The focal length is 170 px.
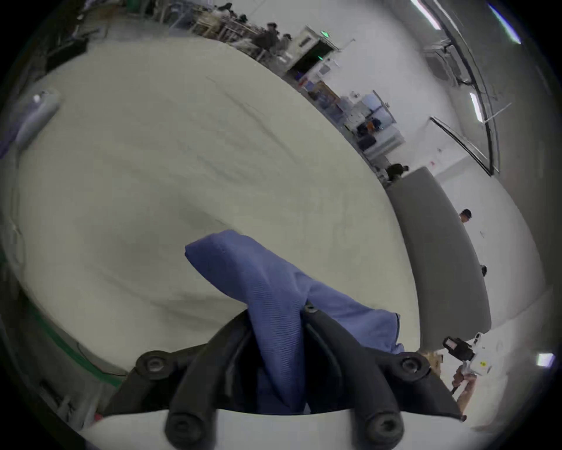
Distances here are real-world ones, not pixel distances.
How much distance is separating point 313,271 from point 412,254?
117.5cm

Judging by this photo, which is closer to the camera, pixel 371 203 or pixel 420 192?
pixel 371 203

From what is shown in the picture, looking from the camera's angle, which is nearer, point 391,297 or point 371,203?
point 391,297

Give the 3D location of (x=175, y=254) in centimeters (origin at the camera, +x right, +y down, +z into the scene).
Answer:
(-10.7, 2.9, 14.5)

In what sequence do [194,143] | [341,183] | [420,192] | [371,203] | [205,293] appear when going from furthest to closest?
1. [420,192]
2. [371,203]
3. [341,183]
4. [194,143]
5. [205,293]

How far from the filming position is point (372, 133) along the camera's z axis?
5.997 meters

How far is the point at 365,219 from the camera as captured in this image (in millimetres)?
542

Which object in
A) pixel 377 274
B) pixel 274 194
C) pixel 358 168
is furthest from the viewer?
pixel 358 168

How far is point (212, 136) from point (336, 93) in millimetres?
7092

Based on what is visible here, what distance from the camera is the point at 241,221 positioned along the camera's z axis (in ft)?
0.708

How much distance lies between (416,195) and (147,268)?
5.487 ft

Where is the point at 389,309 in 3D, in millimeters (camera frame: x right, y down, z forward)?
(335, 259, 404)

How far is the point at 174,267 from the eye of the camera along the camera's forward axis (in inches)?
5.47

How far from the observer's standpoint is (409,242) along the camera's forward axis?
103.8 cm

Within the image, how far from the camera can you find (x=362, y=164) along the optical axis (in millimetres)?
1085

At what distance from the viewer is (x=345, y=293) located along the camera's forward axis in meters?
0.292

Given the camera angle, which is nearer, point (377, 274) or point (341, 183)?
point (377, 274)

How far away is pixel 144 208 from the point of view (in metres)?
0.137

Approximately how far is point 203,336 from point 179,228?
0.114 m

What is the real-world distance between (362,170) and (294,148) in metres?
0.725

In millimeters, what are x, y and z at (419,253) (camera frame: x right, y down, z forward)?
(999, 204, 929)

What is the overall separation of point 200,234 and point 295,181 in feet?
0.770

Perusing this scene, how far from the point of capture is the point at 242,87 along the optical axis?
0.425m
